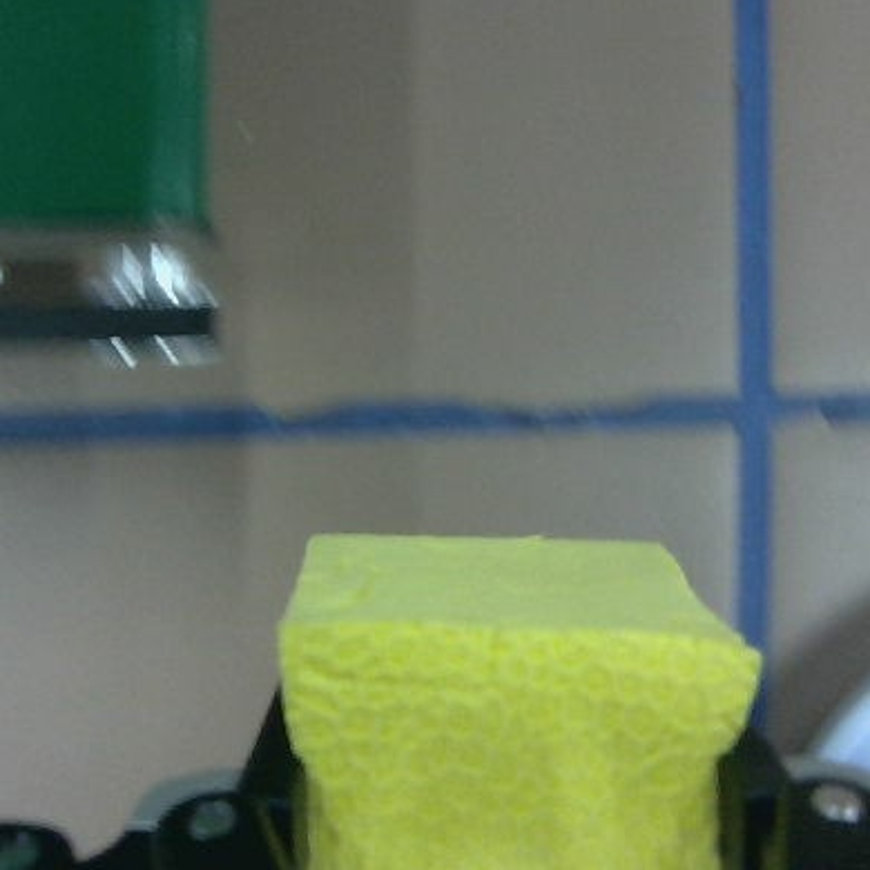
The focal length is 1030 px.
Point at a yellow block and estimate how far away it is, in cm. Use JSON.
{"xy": [511, 703], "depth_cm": 12.1}
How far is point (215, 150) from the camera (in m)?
0.30
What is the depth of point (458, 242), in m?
0.30
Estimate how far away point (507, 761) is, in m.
0.12
